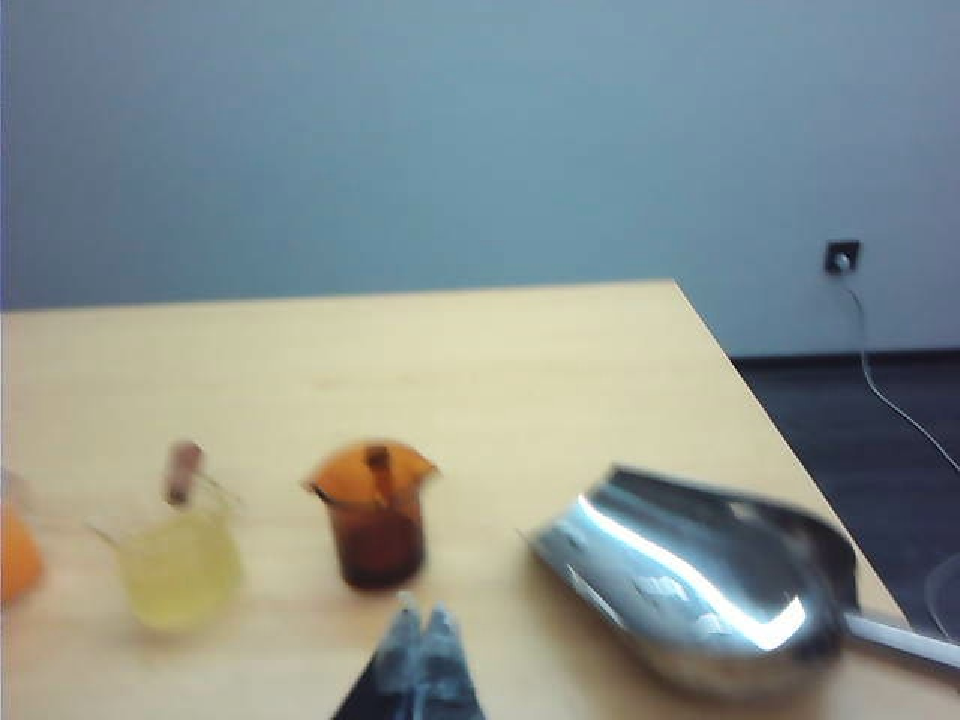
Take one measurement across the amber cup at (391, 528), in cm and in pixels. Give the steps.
Physical span ≈ 8.0 cm
Endpoints: (356, 443), (412, 578)
Span in pixels = √((412 - 356)² + (578 - 443)²) = 146 px
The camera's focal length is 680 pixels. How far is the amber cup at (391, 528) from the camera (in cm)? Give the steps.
Depth = focal length × physical span / span in pixels = 680 × 8.0 / 146 = 37.3 cm
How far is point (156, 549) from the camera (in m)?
0.360
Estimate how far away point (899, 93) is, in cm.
175.0
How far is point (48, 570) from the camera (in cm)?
39.8
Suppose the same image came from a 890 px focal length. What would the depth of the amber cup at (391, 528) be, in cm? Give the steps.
Depth = focal length × physical span / span in pixels = 890 × 8.0 / 146 = 48.8 cm
